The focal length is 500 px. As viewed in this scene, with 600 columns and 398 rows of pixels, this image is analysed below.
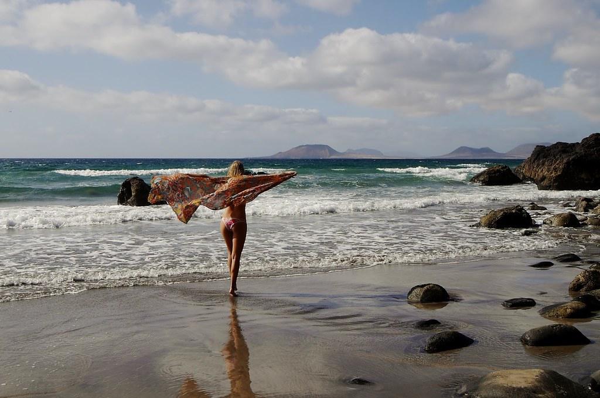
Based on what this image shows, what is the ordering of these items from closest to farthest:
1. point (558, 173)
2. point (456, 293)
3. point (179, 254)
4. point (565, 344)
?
point (565, 344)
point (456, 293)
point (179, 254)
point (558, 173)

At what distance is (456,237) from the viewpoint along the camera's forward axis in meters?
12.0

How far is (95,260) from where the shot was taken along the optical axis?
9.13m

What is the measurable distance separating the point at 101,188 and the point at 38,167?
31.8 m

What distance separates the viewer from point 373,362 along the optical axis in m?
4.40

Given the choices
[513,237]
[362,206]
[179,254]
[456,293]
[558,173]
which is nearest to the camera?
[456,293]

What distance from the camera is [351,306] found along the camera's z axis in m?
6.25

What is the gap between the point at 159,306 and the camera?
629 centimetres

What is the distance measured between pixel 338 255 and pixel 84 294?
474cm

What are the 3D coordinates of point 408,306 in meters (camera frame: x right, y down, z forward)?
(1.36, 1.35, 6.21)

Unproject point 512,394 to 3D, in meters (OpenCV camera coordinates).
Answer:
(1.45, 1.33, 3.40)

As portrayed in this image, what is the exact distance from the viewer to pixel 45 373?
4168 millimetres

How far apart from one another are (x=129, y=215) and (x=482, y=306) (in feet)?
38.4

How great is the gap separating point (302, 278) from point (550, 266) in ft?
14.3

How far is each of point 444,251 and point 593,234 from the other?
4705 mm

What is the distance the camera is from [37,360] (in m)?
4.46

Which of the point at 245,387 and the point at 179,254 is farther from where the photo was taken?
the point at 179,254

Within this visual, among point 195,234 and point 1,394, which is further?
point 195,234

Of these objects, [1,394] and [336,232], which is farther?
[336,232]

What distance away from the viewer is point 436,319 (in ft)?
18.6

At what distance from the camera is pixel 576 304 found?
224 inches

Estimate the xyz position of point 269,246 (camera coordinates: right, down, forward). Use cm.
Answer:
(-65, 102, 1074)

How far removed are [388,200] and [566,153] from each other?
13.0 meters
